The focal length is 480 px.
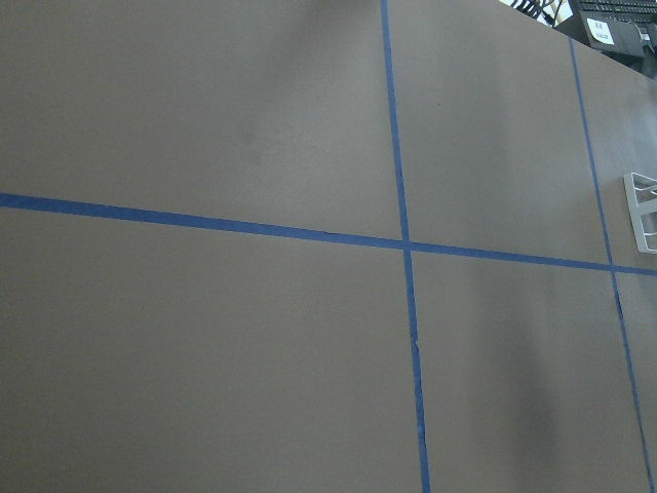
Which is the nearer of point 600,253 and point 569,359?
point 569,359

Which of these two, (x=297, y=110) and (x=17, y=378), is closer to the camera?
(x=17, y=378)

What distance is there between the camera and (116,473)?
1.081 feet

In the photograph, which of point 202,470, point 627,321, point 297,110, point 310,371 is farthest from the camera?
point 627,321

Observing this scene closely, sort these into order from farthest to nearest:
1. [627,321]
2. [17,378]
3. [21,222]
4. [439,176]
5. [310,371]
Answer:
1. [627,321]
2. [439,176]
3. [310,371]
4. [21,222]
5. [17,378]

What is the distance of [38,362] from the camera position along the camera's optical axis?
32.1cm

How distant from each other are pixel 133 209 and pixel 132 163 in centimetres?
3.8

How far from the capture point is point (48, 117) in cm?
35.9

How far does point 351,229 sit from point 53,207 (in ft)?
0.853

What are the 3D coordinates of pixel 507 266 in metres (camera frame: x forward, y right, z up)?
(0.590, 0.221, -0.021)

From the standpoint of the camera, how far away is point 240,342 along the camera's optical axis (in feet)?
1.299

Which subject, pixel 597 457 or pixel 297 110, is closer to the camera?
pixel 297 110

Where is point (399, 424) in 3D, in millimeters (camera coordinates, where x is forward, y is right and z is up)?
(457, 68, -168)

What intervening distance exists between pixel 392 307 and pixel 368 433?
0.404 ft

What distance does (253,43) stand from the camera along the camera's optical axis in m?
0.470

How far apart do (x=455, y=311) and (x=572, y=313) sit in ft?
0.704

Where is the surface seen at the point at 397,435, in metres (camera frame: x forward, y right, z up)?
(0.452, 0.065, -0.177)

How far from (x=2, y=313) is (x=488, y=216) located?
506 millimetres

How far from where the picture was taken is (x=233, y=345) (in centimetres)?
39.2

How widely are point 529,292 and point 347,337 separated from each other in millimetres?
280

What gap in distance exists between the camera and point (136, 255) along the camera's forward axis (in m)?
0.369

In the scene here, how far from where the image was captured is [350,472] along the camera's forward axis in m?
0.419

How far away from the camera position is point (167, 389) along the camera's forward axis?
0.359m
